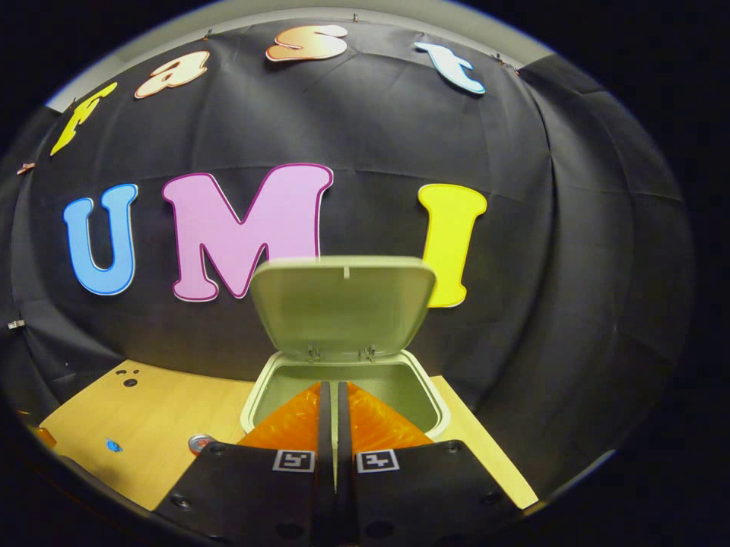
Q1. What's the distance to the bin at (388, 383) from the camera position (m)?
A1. about 0.320 m

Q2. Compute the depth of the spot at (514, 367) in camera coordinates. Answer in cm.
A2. about 56.0 cm

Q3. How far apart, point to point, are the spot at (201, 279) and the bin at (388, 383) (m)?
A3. about 0.420 m

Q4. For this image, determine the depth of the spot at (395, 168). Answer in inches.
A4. about 16.5 in

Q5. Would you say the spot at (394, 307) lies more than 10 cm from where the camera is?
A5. yes

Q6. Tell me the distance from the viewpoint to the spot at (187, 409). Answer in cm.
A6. about 40.1 cm

